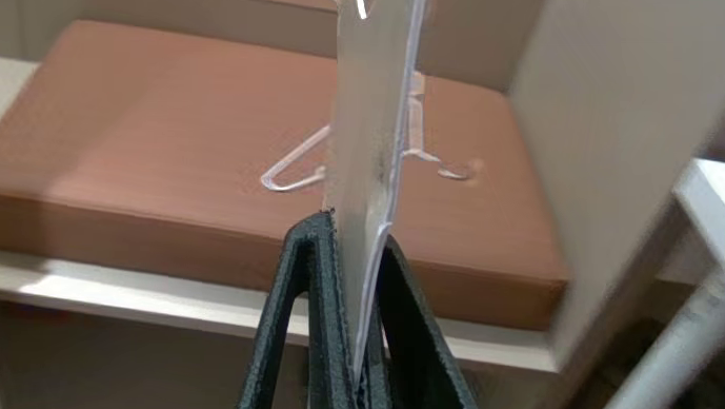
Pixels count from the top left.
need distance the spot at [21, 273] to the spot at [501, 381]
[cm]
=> 62.1 centimeters
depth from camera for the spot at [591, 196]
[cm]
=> 79.5 centimeters
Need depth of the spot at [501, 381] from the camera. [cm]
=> 92.0 centimeters
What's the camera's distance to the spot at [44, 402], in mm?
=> 983 millimeters
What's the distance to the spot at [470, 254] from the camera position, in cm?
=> 78.5 centimeters
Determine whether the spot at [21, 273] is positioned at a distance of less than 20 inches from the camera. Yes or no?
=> no
